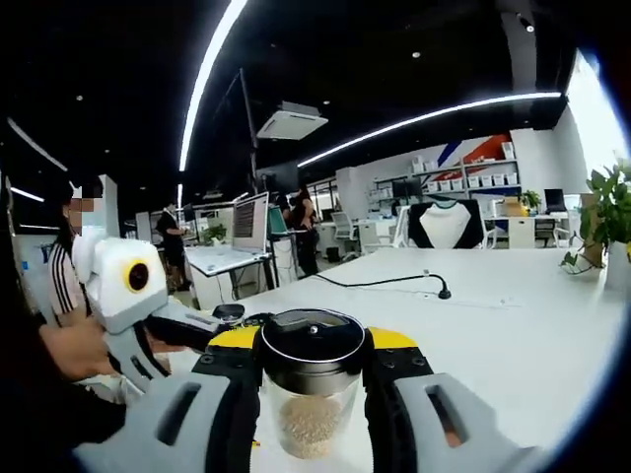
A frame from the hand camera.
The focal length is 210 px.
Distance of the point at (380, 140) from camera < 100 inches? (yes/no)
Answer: no
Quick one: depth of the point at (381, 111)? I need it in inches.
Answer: 129.8 inches
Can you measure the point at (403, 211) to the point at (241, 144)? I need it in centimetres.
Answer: 155.9 centimetres
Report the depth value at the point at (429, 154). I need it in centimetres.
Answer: 456.5 centimetres
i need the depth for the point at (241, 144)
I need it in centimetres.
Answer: 68.6 centimetres
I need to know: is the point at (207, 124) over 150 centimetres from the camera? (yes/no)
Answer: yes
